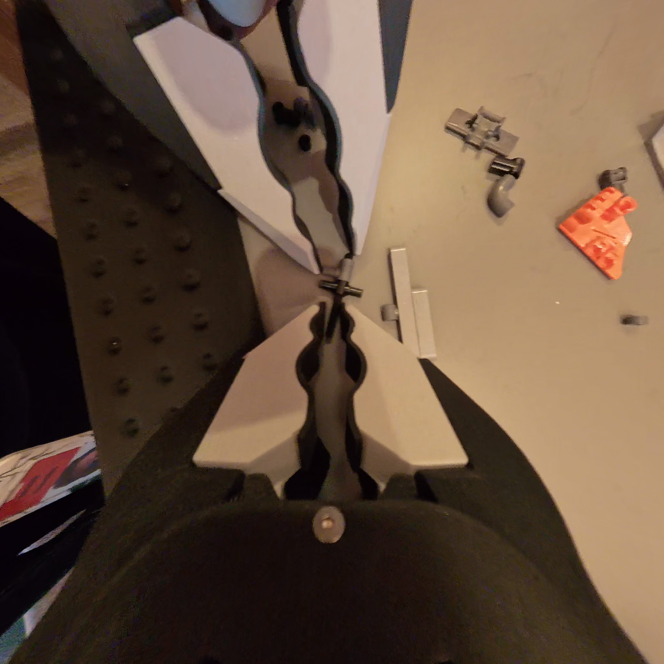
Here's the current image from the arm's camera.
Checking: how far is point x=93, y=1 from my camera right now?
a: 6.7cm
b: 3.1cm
a: 6.7cm
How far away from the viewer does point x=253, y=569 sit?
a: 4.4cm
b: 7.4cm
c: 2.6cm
a: 4.4cm
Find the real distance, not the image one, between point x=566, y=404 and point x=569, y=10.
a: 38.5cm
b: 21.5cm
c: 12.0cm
b: 21.5cm
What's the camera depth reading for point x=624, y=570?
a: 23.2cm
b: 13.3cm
b: 13.3cm
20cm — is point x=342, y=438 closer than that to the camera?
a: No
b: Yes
b: Yes
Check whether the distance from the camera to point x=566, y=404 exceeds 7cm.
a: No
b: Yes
b: Yes
